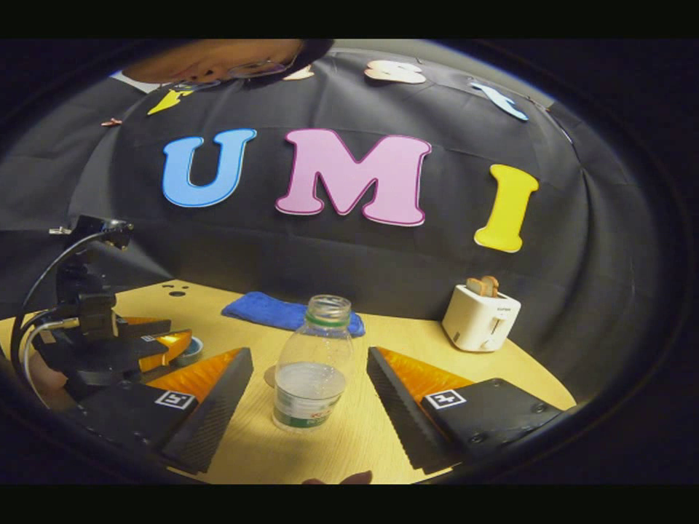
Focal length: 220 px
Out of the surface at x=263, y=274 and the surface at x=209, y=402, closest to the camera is the surface at x=209, y=402.
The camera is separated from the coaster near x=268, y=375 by 282 mm.
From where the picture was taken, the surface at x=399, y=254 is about 569 mm away.
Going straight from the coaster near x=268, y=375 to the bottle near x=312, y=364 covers 187 mm.
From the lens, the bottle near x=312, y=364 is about 160 mm away.
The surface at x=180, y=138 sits 422 mm from the camera.
